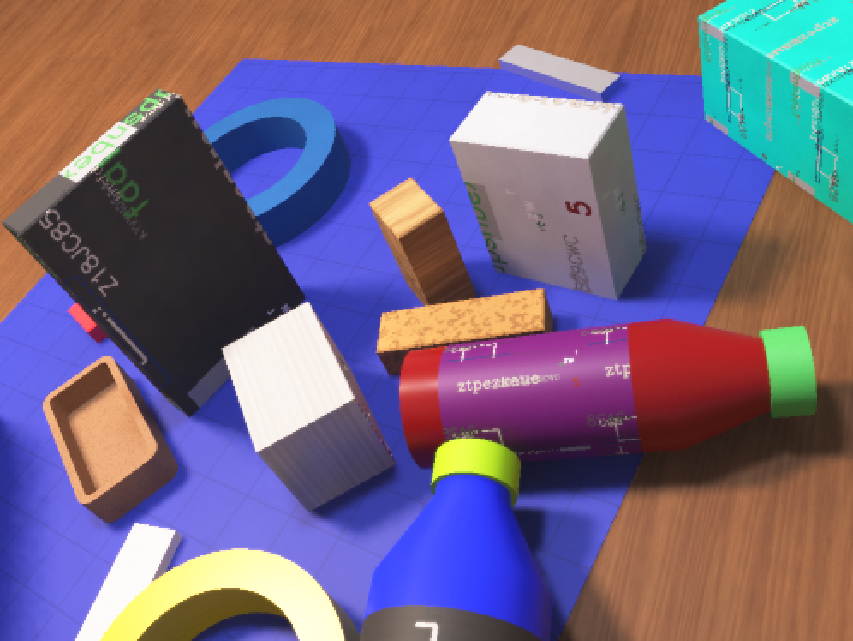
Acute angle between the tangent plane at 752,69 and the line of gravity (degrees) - 0 deg
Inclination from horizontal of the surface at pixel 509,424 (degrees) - 57 deg
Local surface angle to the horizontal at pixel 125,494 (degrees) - 90 deg
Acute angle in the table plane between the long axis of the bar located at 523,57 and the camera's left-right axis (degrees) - 49 deg
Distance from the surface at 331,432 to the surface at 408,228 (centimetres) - 9 cm
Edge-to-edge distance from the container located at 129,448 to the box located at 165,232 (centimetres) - 1 cm
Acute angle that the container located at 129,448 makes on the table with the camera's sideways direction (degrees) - 56 deg
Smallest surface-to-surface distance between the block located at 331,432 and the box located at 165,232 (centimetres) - 4 cm
